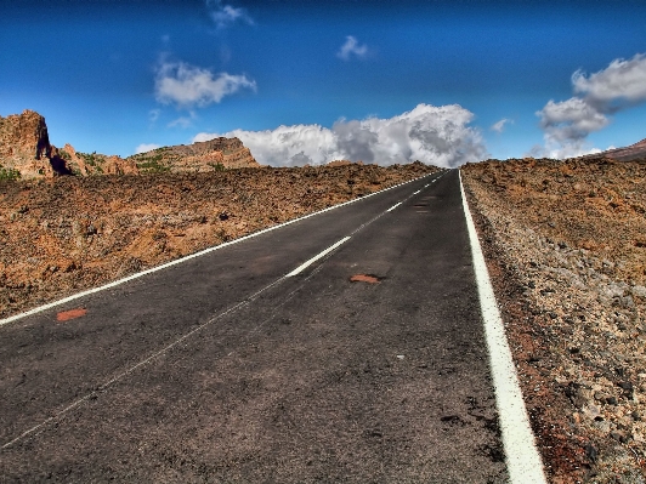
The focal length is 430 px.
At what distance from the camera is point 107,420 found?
120 inches

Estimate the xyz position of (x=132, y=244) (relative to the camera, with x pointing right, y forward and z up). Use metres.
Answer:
(-5.06, 11.65, -0.07)

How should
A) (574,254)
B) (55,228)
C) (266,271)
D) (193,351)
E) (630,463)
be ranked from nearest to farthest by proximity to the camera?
1. (630,463)
2. (193,351)
3. (266,271)
4. (574,254)
5. (55,228)

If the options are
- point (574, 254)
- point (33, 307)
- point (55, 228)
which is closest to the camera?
point (33, 307)

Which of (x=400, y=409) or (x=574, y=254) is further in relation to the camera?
(x=574, y=254)

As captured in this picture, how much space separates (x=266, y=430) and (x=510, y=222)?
1133 cm

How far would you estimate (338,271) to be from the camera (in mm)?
7067

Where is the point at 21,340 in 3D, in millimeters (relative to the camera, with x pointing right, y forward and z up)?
(-3190, 4651, -1041)

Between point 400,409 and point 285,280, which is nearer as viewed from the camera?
point 400,409

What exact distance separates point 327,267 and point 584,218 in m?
12.4

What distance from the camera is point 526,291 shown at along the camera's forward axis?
5.49 meters

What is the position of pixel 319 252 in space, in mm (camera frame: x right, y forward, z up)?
(-58, 8605, -218)

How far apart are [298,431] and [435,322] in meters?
2.29

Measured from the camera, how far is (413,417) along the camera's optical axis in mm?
2902

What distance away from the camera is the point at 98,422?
3.04 metres

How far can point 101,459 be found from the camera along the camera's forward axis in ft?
8.74

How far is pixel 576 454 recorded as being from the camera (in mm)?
2471

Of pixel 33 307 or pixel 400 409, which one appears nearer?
pixel 400 409

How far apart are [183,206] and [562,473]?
50.0ft

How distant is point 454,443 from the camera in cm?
261

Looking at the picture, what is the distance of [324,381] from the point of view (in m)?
3.46

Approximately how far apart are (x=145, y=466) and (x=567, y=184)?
2680 centimetres

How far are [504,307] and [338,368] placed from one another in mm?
2353
